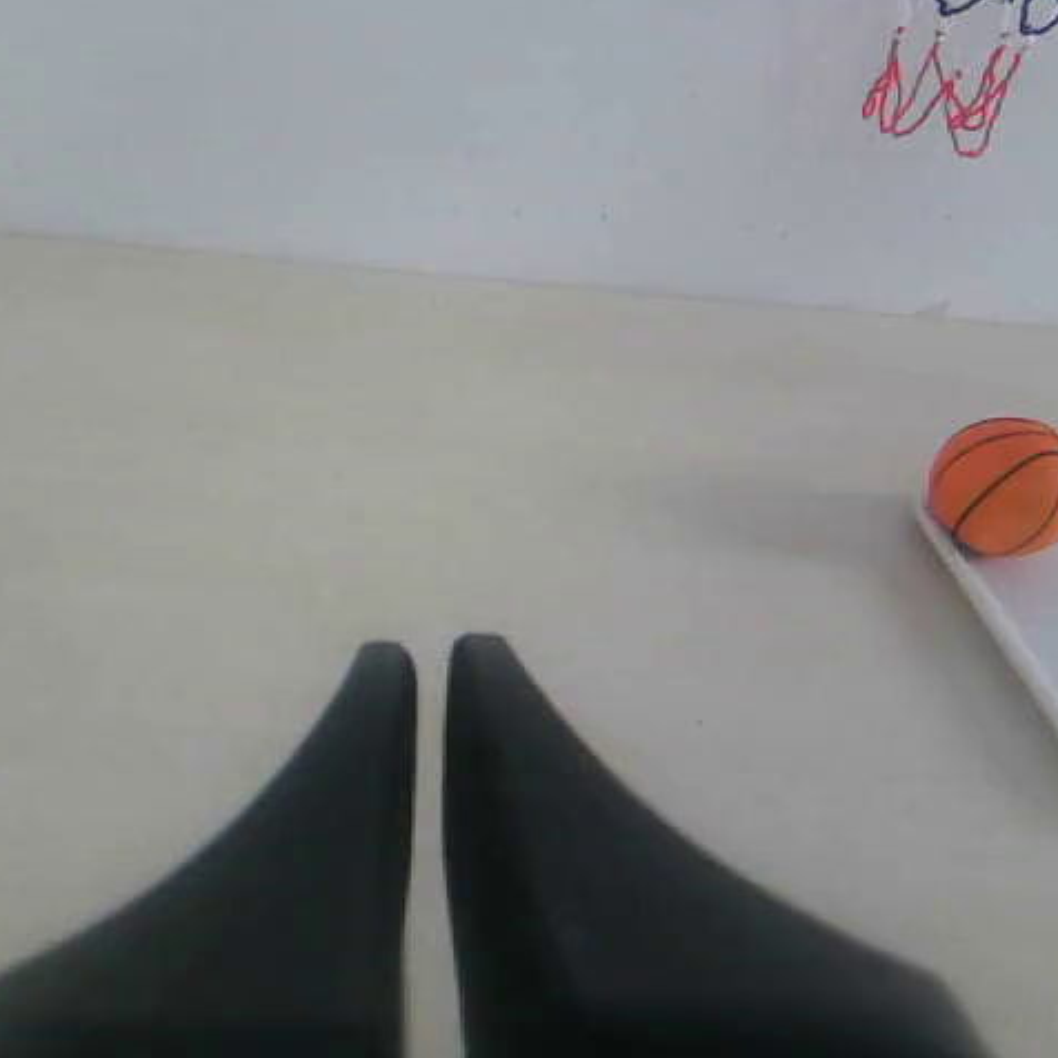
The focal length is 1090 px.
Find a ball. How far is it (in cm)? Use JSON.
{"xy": [1007, 487], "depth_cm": 44.9}
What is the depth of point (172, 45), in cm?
60.7
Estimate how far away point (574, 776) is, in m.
0.085
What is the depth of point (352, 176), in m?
0.650
